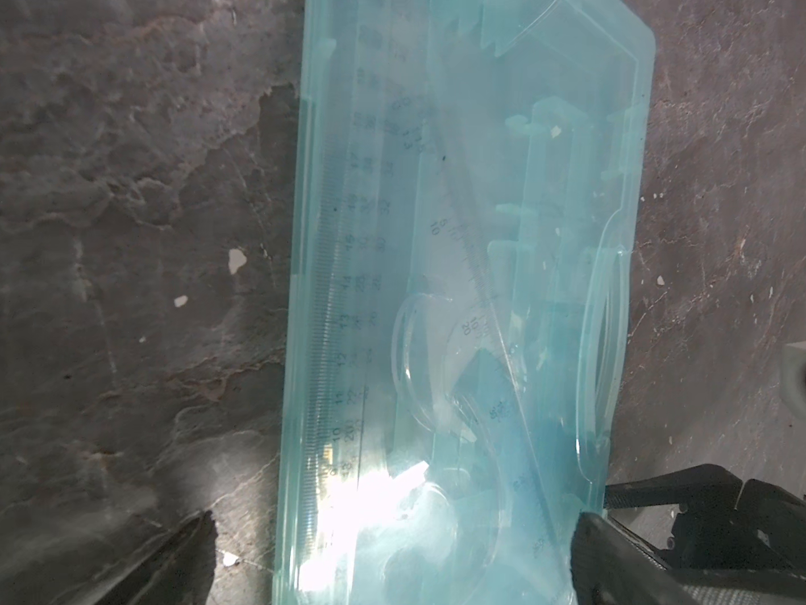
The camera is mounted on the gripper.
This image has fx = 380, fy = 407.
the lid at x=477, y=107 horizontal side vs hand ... right
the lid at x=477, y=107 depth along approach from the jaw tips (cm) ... 9.0
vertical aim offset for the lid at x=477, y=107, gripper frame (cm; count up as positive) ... 9.2
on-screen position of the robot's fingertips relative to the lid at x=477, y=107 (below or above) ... below
